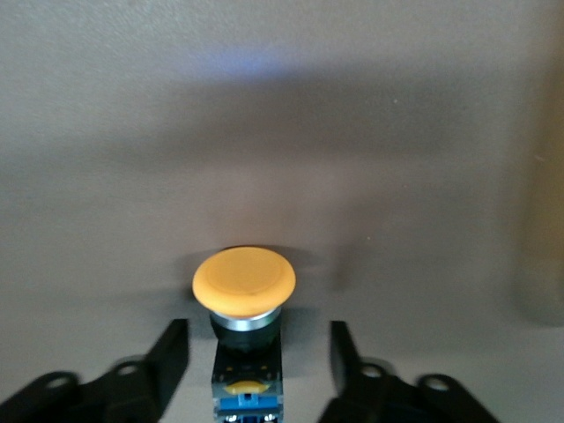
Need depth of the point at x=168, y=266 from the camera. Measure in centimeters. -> Approx. 14.8 centimeters
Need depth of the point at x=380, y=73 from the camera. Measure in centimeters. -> Approx. 11.9 centimeters
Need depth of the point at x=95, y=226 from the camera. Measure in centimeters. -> Approx. 13.8 centimeters
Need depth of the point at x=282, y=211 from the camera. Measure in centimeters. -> Approx. 14.0 centimeters
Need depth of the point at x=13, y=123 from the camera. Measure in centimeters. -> Approx. 12.1 centimeters
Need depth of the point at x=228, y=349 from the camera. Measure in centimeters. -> Approx. 13.3 centimeters
